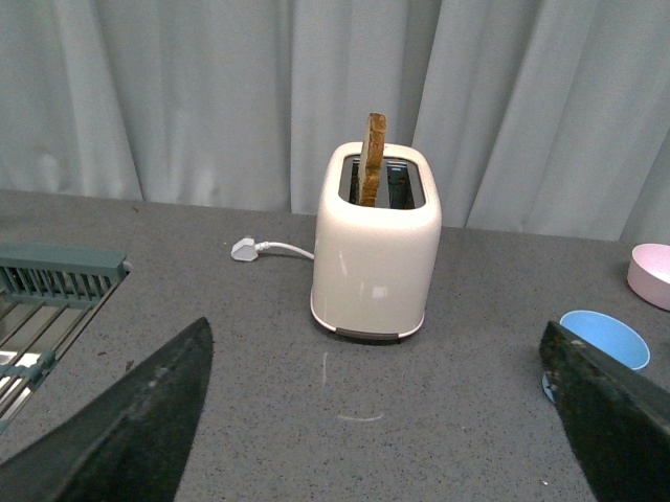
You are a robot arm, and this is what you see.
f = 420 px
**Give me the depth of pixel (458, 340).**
0.497 metres

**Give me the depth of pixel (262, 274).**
0.585 metres

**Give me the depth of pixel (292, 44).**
0.594 metres

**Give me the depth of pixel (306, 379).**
0.436 metres

